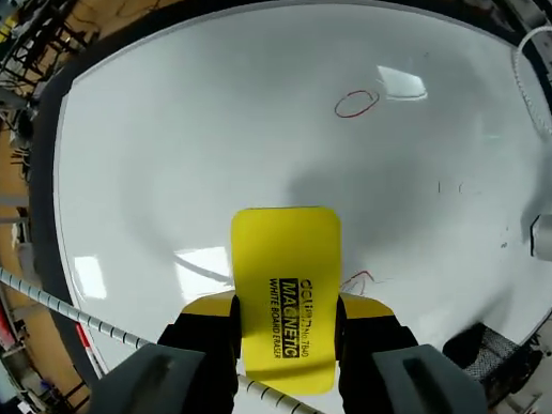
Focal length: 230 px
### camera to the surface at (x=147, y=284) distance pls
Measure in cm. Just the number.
18.5

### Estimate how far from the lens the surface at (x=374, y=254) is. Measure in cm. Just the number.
17.6

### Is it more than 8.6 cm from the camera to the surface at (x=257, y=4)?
yes

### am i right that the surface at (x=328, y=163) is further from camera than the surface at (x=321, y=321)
yes

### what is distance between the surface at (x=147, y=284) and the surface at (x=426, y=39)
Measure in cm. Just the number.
41.4

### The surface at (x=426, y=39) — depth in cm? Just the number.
16.9

